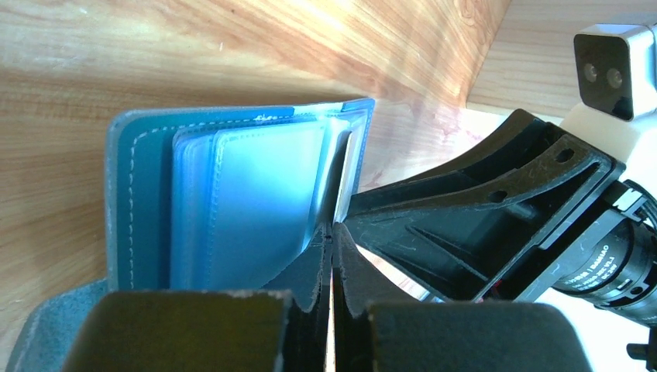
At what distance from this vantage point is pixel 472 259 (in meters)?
0.175

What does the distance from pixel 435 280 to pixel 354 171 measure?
0.248 feet

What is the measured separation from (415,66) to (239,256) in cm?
19.1

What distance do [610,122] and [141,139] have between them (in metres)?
0.203

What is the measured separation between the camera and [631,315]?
188mm

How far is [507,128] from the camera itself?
0.192 m

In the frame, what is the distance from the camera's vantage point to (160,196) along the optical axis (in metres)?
0.096

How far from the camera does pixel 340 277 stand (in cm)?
8.6

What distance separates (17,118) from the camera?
0.237 ft

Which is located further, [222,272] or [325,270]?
[222,272]

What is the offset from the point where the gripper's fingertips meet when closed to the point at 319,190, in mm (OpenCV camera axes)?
(-6, -17, 6)

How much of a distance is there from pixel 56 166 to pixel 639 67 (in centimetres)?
21.4

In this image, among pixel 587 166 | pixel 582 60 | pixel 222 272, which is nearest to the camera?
pixel 222 272

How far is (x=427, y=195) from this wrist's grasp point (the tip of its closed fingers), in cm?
7.4

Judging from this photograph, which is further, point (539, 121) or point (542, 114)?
point (542, 114)

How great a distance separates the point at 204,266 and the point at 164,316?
0.088 metres

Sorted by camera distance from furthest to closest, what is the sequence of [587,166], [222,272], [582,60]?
1. [582,60]
2. [587,166]
3. [222,272]

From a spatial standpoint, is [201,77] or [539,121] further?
[539,121]

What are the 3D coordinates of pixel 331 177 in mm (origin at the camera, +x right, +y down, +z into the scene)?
(-1, -6, 162)

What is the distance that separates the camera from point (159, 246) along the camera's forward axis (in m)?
0.100

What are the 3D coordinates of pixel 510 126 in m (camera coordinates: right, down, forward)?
(0.101, -0.036, 0.192)

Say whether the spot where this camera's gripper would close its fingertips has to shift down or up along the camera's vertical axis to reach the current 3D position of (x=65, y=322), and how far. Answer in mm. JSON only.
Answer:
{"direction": "down", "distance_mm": 18}

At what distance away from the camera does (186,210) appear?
10.2 centimetres

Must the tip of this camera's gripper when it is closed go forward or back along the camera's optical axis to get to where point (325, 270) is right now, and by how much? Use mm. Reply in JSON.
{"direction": "back", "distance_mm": 57}

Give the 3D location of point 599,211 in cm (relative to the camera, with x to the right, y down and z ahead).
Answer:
(11.9, 1.0, 14.9)

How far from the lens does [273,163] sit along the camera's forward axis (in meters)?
0.126

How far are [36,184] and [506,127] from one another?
0.208 m
